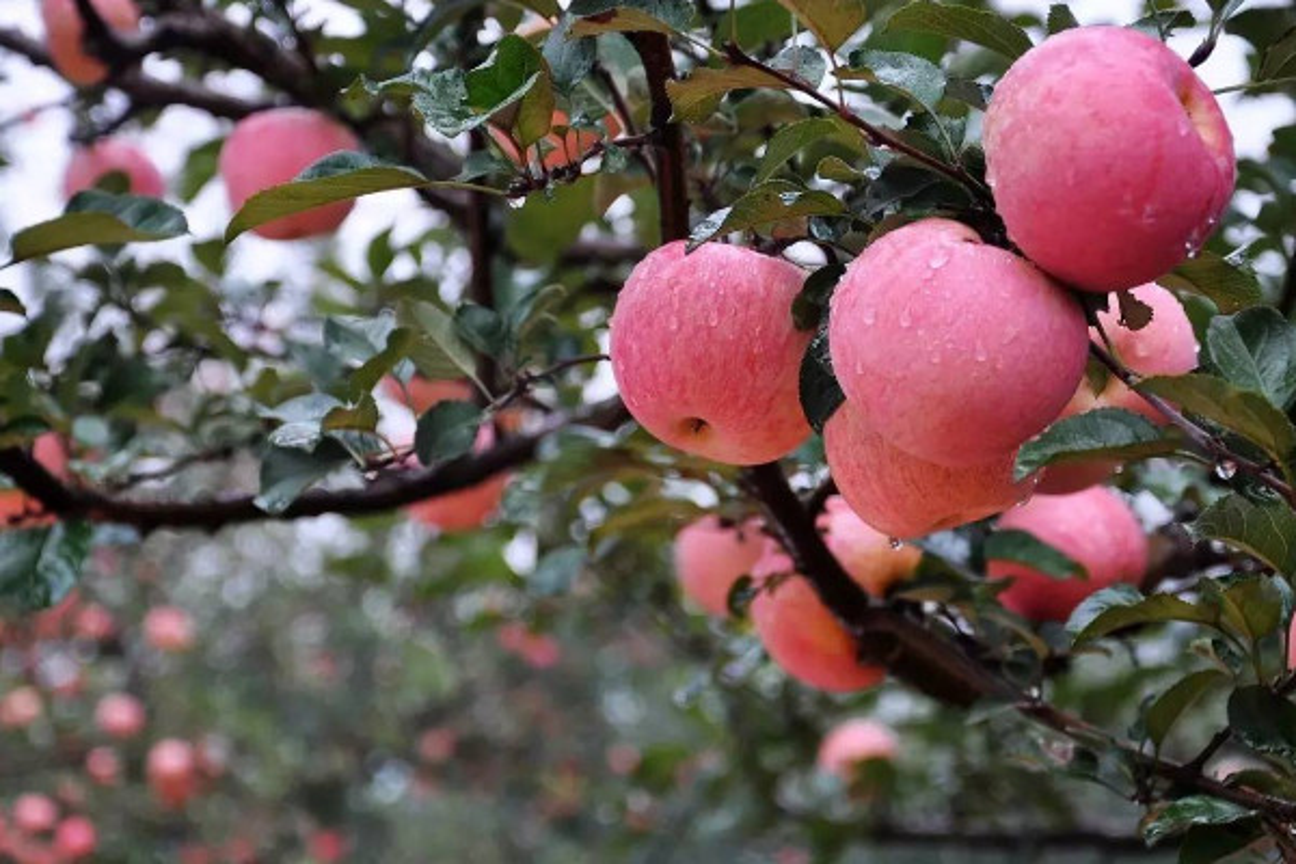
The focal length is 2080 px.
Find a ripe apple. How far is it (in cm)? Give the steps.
Position in the image: (1098, 158)
Opposite edges: (1059, 35), (1154, 277)
Size in the image = sqrt((1154 - 1059)^2 + (277 - 35)^2) = 260 px
Physical size ≈ 8.2 cm
Distance from the camera = focal length * physical size / size in the image = 2080 * 8.2 / 260 = 65.6 cm
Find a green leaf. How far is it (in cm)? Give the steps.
Position in the image: (331, 189)
Opposite edges: (230, 221), (495, 191)
Size in the image = sqrt((495 - 230)^2 + (221 - 191)^2) = 267 px
Physical size ≈ 9.7 cm
Distance from the camera = focal length * physical size / size in the image = 2080 * 9.7 / 267 = 75.6 cm
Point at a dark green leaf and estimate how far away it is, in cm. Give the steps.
Position in the image: (1094, 439)
Opposite edges: (1018, 452), (1161, 430)
Size in the image = sqrt((1161 - 1018)^2 + (452 - 430)^2) = 145 px
Physical size ≈ 4.7 cm
Distance from the camera = focal length * physical size / size in the image = 2080 * 4.7 / 145 = 67.4 cm
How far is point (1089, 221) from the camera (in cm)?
65.0
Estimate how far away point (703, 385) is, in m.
0.758
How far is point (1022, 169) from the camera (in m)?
0.660
